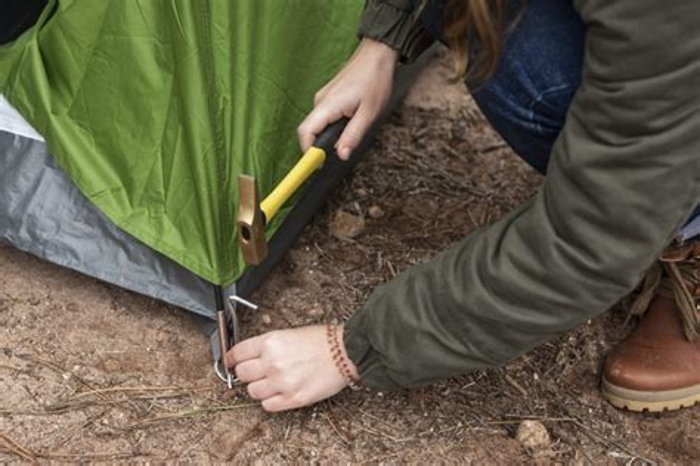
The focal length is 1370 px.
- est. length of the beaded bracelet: 0.07 m.
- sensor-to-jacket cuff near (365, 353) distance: 1.45 m.
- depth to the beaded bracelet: 1.47 m.
